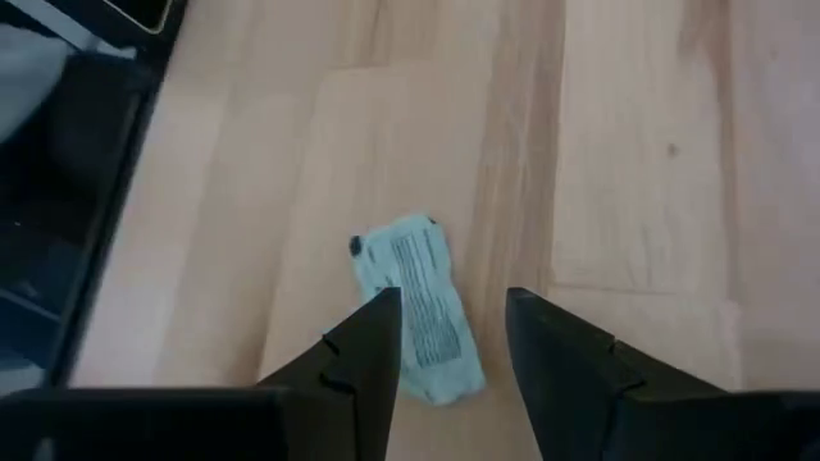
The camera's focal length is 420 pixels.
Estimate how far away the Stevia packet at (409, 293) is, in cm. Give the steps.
Actual span ~ 5.9 cm
Endpoints: (390, 223), (441, 404)
Span in pixels = sqrt((441 - 390)**2 + (404 - 223)**2) = 188 px
Depth = focal length * actual span / span in pixels = 420 * 5.9 / 188 = 13.2 cm
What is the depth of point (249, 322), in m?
0.15
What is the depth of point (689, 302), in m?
0.11
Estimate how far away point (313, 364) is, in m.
0.07
